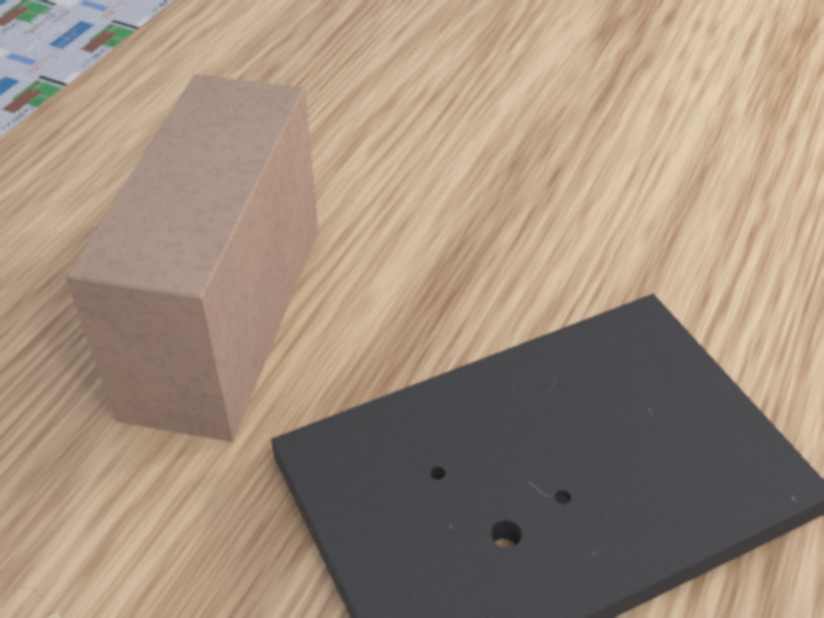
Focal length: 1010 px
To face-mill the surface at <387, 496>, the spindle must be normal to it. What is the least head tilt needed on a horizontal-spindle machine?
90°
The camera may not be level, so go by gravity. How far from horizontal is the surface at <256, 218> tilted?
90°
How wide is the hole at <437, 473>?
6 mm
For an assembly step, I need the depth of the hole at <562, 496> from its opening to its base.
4 mm
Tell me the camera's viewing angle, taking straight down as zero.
44°
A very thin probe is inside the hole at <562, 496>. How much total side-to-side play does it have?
6 mm
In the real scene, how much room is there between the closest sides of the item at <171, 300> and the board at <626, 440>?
18 mm
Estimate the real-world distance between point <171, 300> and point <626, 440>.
176 mm
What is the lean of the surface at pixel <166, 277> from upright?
90°
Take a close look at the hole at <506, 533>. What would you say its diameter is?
11 mm
